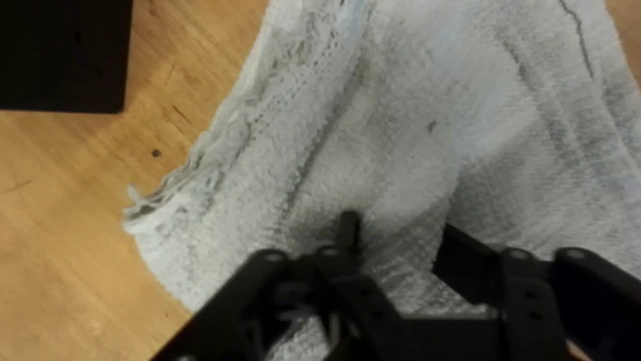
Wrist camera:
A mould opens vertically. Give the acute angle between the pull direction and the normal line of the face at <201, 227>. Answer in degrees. 18
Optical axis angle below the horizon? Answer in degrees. 77
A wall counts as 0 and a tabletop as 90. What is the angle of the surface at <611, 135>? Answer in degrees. 81
